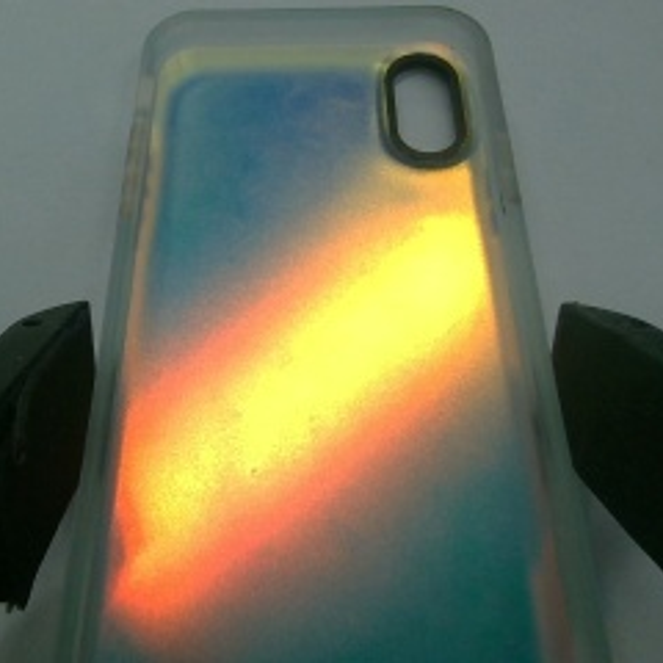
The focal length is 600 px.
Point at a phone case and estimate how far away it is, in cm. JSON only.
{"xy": [327, 515], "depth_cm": 8.2}
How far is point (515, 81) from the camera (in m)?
0.135
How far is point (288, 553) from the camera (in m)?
0.080
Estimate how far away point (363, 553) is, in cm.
8.0
